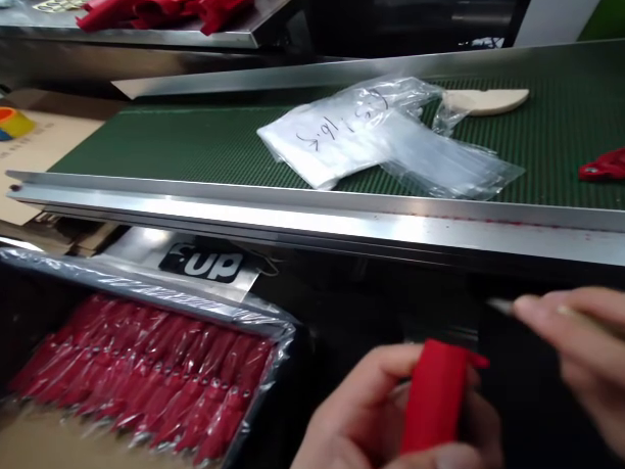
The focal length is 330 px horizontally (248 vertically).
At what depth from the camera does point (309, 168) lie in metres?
0.386

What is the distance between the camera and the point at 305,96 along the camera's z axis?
508 mm

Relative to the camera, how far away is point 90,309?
27.04 inches

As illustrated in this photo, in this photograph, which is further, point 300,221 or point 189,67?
point 189,67

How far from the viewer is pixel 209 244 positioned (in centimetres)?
69.2

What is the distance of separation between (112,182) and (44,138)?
535mm

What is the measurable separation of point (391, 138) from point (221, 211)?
0.233 m

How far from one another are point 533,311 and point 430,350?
0.173ft

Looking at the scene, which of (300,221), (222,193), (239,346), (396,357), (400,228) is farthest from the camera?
(239,346)

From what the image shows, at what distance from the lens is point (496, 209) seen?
276 millimetres

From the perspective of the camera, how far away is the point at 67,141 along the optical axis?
0.797m

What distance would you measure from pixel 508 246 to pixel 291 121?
1.141 feet

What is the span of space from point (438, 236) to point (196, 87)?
2.043ft

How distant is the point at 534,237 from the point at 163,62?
866 millimetres

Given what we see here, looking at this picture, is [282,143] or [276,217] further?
[282,143]

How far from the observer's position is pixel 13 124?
839 mm

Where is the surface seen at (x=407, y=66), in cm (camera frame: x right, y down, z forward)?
(13.8, -32.9, 44.1)

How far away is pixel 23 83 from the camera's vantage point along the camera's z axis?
1131 millimetres

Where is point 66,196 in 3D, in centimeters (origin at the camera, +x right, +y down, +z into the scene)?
(-36.2, -7.8, 53.4)

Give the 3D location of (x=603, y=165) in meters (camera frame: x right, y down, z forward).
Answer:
(0.266, -0.084, 0.259)

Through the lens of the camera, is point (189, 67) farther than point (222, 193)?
Yes

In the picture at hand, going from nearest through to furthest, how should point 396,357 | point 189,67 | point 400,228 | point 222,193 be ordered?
point 396,357 → point 400,228 → point 222,193 → point 189,67

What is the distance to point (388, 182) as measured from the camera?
13.57 inches
